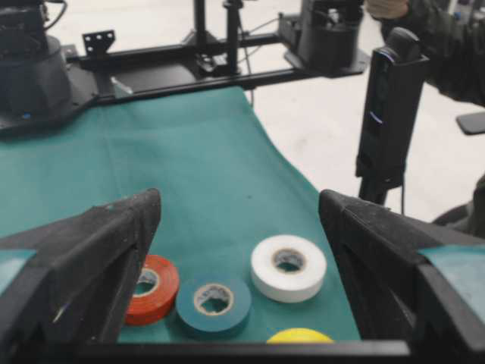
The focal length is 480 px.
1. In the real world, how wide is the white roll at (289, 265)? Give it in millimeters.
About 75 mm across.
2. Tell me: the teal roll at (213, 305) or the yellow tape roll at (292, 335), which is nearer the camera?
That would be the yellow tape roll.
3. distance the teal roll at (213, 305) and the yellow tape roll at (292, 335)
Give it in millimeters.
It comes to 110 mm.
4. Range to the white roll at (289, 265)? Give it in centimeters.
Estimated at 51.7 cm.
